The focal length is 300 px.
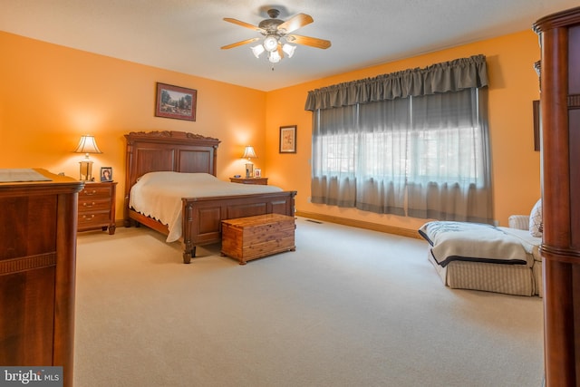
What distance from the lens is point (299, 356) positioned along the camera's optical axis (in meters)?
1.65

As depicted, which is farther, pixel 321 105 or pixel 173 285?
pixel 321 105

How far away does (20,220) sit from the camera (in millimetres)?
929

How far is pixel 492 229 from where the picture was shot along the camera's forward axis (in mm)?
2971

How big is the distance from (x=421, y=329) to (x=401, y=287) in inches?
27.0

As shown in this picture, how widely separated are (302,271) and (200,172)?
11.1 feet

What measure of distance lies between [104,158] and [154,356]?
402 centimetres

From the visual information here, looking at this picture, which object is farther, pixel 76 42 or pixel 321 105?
pixel 321 105

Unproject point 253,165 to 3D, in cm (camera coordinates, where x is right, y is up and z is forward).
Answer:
(-80, 62, 654)

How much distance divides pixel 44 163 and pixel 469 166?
19.1 feet

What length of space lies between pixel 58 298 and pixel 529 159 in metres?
4.46

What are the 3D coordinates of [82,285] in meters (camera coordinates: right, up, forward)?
(-1.77, -0.78, 2.54)

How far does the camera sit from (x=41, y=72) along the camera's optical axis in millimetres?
4098

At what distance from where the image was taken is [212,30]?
3707 mm

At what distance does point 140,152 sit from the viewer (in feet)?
16.2

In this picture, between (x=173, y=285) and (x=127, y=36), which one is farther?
(x=127, y=36)

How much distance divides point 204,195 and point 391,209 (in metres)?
2.87

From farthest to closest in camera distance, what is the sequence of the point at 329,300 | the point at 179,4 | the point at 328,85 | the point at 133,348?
the point at 328,85, the point at 179,4, the point at 329,300, the point at 133,348

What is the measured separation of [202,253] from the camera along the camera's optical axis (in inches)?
140

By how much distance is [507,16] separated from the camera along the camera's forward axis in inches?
127

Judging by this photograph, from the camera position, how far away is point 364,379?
4.84 feet

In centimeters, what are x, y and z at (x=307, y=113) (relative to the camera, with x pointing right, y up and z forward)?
(35, 159, 596)

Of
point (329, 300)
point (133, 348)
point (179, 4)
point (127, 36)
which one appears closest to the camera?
point (133, 348)
